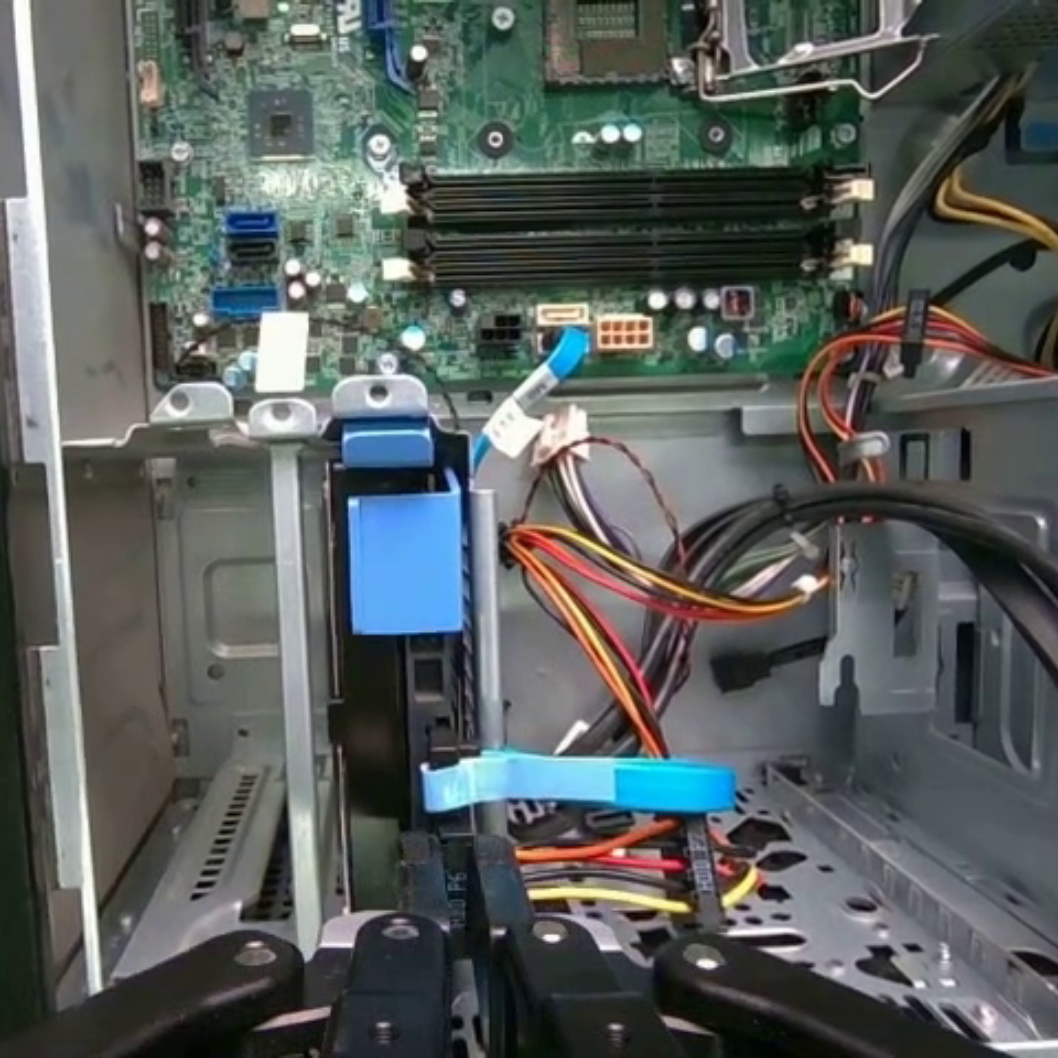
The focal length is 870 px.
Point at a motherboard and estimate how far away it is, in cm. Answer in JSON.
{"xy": [457, 181], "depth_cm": 28.6}
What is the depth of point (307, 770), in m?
0.168
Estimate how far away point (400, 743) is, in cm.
16.9
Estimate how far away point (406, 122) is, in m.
0.290
